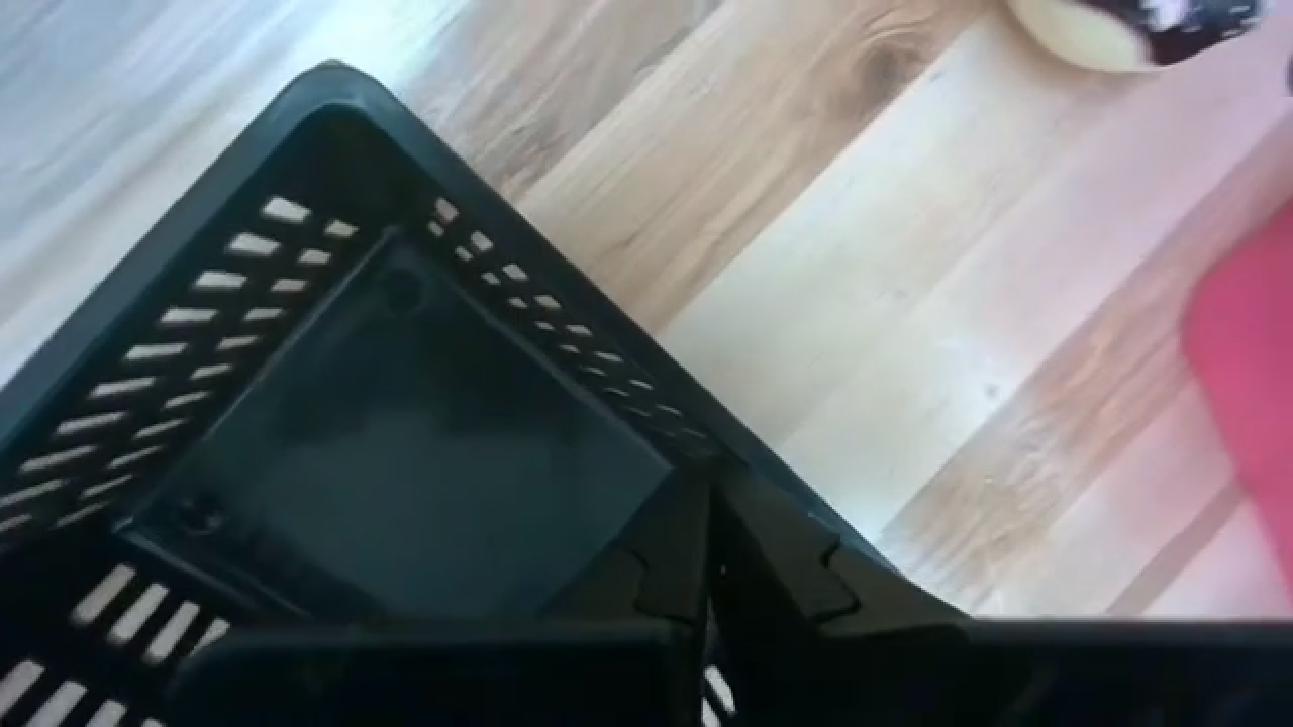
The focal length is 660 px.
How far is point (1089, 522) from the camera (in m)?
0.207
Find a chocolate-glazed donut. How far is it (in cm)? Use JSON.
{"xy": [1106, 33], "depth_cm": 14.5}
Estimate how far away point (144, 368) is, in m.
0.095
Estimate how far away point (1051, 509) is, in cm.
20.1
